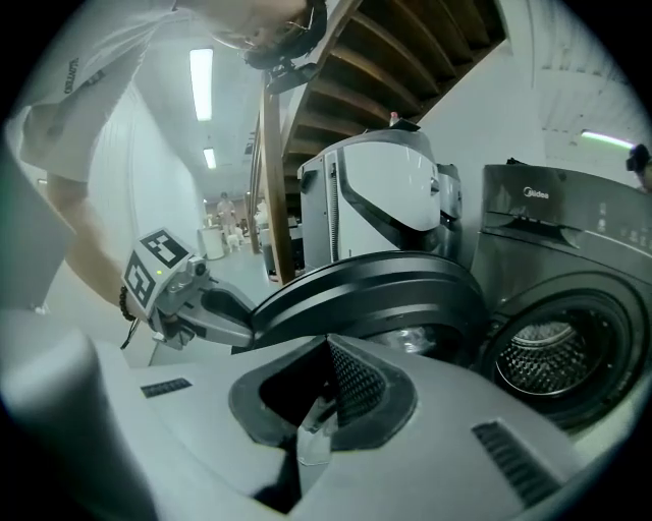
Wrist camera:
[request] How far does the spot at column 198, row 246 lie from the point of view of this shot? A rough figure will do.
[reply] About 259 centimetres from the camera.
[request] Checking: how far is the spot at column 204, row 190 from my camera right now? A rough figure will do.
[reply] It's roughly 308 centimetres from the lens.
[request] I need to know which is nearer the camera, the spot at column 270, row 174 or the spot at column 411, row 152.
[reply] Pretty sure it's the spot at column 411, row 152.
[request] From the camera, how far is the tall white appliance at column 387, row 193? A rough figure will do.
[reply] I'd estimate 48 centimetres.
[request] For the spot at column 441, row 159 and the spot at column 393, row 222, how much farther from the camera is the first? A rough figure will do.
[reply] By about 65 centimetres.
